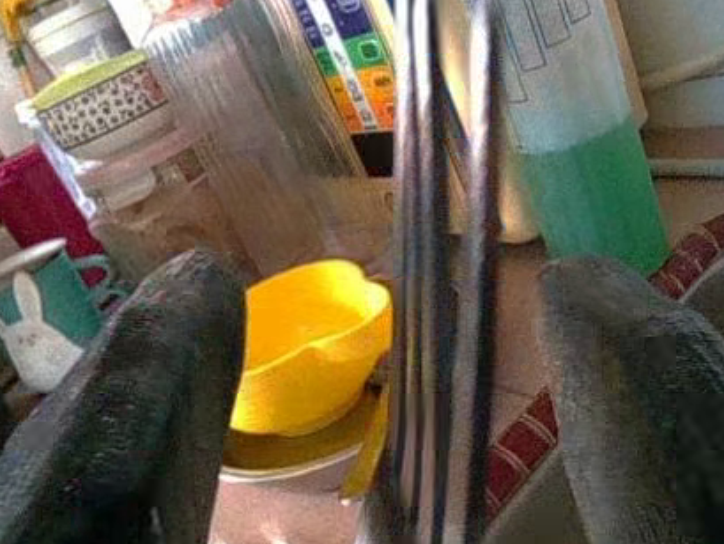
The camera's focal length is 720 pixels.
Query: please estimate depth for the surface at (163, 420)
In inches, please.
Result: 2.6 inches.
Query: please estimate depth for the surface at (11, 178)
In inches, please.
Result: 27.1 inches.
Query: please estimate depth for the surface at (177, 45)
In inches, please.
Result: 16.4 inches.
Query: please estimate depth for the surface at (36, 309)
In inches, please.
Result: 20.0 inches.
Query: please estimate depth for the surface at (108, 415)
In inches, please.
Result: 2.5 inches.
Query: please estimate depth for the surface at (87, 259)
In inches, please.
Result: 21.8 inches.
